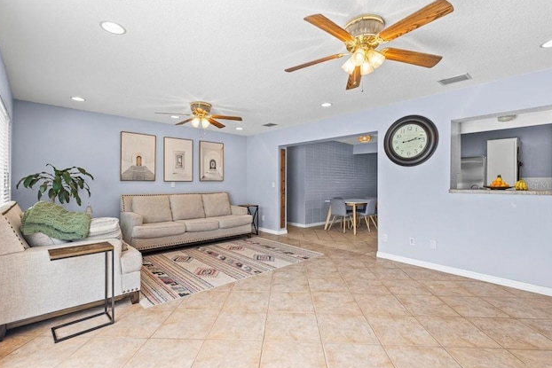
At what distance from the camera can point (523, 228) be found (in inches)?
115

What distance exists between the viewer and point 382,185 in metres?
4.10

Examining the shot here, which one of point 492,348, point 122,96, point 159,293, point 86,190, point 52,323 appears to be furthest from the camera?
point 86,190

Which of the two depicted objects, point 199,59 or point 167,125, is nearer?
point 199,59

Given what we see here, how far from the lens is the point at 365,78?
3.03 meters

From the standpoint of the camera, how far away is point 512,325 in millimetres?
2178

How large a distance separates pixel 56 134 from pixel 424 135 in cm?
546

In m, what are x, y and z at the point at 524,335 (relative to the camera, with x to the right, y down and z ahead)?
(1.87, 1.15, 2.04)

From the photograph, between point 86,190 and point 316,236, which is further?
point 316,236

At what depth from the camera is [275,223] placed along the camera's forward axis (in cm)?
600

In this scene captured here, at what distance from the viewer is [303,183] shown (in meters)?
6.89

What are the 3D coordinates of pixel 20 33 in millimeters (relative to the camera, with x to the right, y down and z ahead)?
(-2008, -1187, 2125)

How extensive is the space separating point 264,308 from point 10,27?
304 centimetres

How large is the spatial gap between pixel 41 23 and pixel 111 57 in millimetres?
577

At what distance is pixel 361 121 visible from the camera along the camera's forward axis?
4379 millimetres

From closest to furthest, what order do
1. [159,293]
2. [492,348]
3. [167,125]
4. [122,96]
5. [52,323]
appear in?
[492,348] → [52,323] → [159,293] → [122,96] → [167,125]

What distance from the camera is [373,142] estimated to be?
25.5 feet

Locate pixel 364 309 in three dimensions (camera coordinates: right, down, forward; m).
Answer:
(0.80, 1.14, 2.44)

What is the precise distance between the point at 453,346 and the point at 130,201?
4829mm

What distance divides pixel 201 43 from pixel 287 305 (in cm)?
245

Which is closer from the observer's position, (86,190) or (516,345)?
(516,345)

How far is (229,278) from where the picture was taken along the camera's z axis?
126 inches

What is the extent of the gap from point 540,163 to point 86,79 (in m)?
7.23
